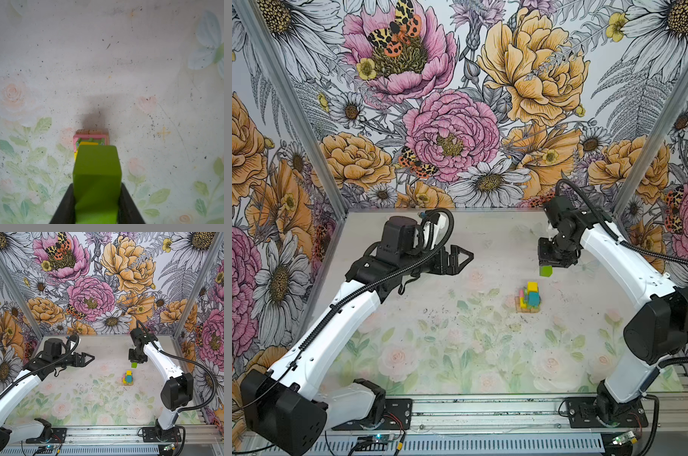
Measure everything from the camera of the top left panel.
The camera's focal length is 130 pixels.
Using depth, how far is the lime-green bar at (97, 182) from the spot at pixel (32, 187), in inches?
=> Estimated: 12.8 inches.
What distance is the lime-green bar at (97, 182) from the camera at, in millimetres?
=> 71 millimetres or so.
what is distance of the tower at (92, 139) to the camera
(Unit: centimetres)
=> About 21.5 centimetres from the camera.
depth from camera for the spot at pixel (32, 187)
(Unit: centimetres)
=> 29.0 centimetres or so.
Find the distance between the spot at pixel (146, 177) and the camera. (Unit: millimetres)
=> I'd estimate 282 millimetres.
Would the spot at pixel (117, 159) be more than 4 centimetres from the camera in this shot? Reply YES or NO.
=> YES
